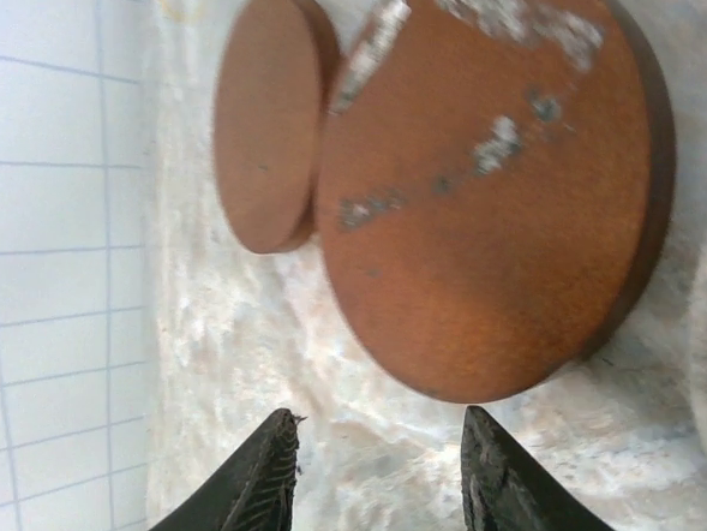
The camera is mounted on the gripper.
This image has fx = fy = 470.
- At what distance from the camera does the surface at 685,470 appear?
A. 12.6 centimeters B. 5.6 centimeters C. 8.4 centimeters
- C
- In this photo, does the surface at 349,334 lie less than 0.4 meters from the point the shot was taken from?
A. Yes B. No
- A
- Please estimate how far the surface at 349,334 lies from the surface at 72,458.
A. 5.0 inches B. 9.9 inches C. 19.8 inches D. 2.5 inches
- C
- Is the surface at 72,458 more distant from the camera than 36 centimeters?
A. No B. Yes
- B
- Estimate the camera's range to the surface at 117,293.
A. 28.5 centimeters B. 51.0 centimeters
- B
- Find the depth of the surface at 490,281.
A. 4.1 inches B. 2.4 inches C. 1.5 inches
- A
